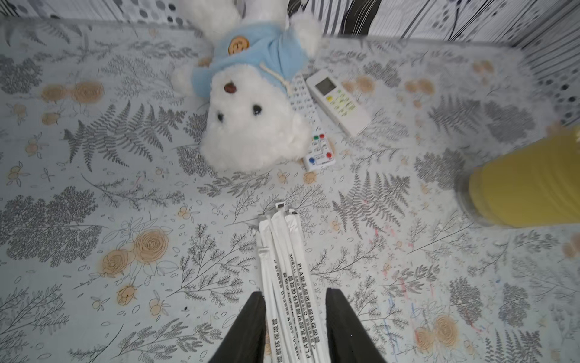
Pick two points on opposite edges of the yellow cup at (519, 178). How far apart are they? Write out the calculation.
Physical size ≈ 10.5 cm
Edges: (518, 150), (523, 227)
Size in the image = √((523 - 518)² + (227 - 150)²) = 77 px
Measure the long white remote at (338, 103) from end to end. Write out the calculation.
Physical size ≈ 12.9 cm
Edges: (311, 75), (363, 129)
Size in the image = √((363 - 311)² + (129 - 75)²) = 75 px
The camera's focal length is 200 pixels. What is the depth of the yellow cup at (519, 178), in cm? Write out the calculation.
Distance = focal length · physical size / size in the image = 200 · 10.5 / 77 = 27.3 cm
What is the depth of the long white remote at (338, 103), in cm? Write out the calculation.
Distance = focal length · physical size / size in the image = 200 · 12.9 / 75 = 34.4 cm
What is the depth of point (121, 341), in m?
0.229
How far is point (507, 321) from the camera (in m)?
0.323
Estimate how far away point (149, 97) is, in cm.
31.6
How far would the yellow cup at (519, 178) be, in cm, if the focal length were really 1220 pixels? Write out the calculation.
Distance = focal length · physical size / size in the image = 1220 · 10.5 / 77 = 166.4 cm
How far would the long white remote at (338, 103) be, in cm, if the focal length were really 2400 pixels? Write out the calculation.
Distance = focal length · physical size / size in the image = 2400 · 12.9 / 75 = 412.8 cm
